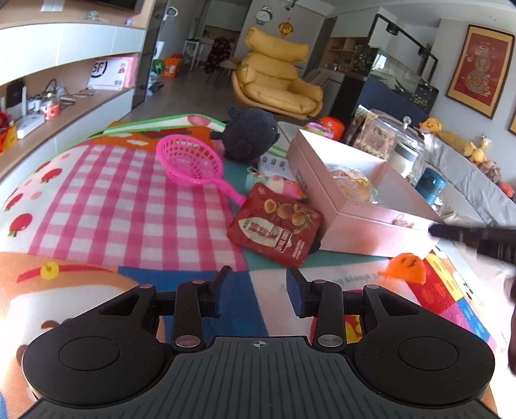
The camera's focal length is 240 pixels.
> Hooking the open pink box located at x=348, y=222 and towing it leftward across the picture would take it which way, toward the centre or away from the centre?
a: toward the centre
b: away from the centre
a
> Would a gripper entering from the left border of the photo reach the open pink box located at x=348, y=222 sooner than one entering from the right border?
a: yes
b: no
b
